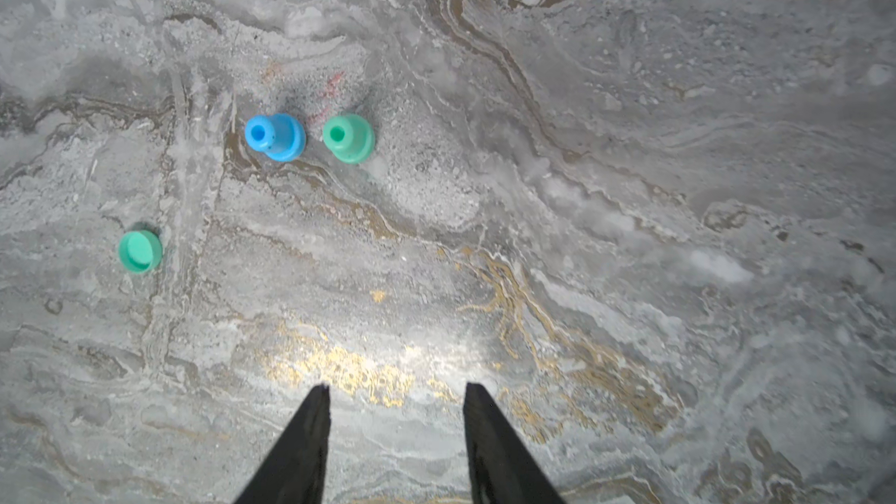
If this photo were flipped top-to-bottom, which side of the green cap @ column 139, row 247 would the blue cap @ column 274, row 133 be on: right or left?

Right.

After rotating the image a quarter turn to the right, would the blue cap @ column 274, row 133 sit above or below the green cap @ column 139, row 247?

Below.

